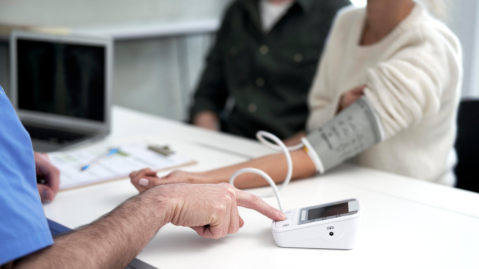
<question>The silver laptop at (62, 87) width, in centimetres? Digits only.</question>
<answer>27</answer>
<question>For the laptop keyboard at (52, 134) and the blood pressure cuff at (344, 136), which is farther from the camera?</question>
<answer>laptop keyboard</answer>
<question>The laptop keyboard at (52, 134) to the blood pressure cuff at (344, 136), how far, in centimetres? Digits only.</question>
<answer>67</answer>
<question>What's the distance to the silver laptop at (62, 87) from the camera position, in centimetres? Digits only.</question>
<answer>148</answer>
